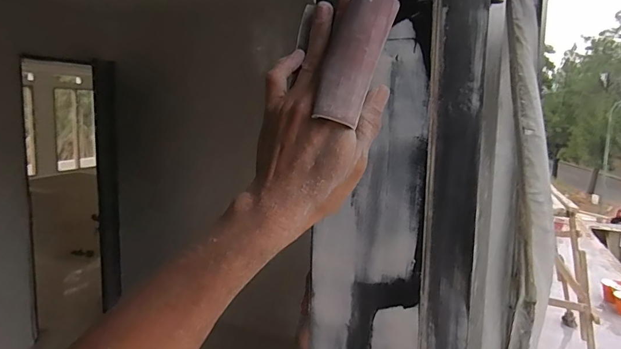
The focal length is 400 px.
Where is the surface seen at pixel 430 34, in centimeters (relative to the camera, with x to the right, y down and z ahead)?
(8.9, -10.4, 28.9)

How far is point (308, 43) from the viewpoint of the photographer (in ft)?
1.031

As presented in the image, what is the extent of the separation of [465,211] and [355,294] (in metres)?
0.115

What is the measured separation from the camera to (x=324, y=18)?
0.999ft

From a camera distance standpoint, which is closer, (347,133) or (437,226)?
(347,133)

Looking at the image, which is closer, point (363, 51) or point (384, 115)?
point (363, 51)

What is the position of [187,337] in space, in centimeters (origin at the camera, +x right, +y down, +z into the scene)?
(-8.1, 10.8, 27.1)

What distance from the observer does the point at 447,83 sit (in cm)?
29.6

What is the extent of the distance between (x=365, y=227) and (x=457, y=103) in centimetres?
12.2

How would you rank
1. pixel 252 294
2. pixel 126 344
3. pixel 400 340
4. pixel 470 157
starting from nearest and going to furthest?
1. pixel 126 344
2. pixel 470 157
3. pixel 400 340
4. pixel 252 294

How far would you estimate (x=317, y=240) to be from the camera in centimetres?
34.9

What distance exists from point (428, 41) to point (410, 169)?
97mm

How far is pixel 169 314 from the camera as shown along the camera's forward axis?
0.876 feet

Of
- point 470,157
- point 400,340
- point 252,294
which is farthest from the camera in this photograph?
point 252,294

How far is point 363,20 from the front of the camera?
10.73 inches

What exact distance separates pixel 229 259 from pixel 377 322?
144 millimetres

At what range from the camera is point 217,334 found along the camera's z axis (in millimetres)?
2711

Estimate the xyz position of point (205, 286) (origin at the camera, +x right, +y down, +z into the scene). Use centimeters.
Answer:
(-6.9, 7.3, 26.7)

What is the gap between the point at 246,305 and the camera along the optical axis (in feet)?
8.954

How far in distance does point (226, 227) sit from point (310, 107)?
0.338ft

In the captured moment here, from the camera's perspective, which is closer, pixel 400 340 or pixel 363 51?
pixel 363 51

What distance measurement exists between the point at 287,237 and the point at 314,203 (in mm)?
30

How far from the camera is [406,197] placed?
12.24 inches
